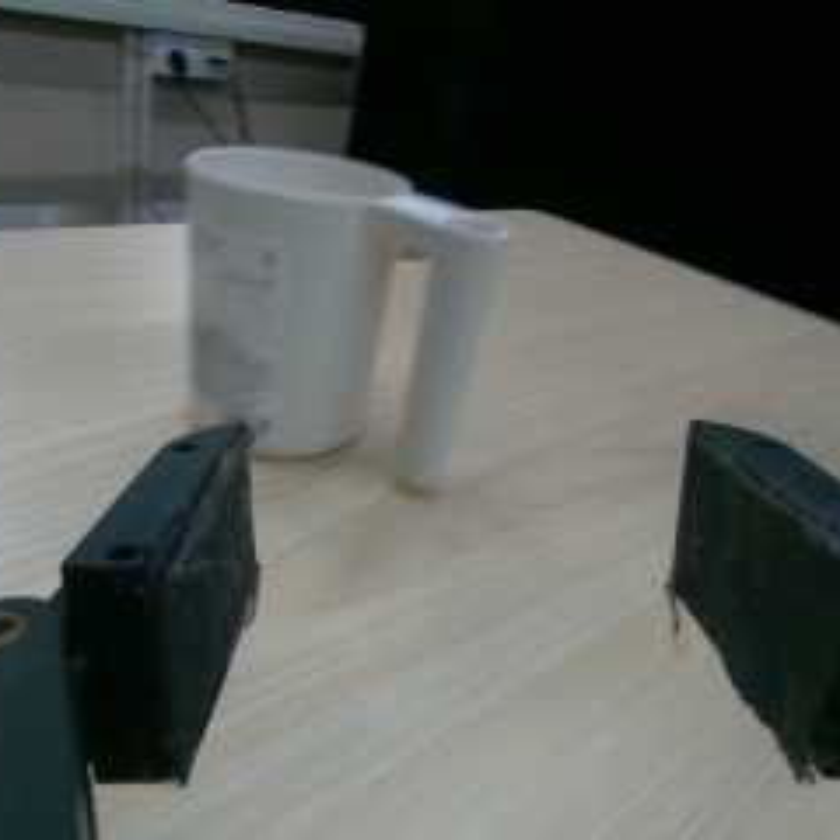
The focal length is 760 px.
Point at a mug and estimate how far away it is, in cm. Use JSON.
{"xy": [309, 299], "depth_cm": 24.4}
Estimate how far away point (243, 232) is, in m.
0.23
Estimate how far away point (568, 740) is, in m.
0.19
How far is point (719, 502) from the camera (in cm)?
9.1
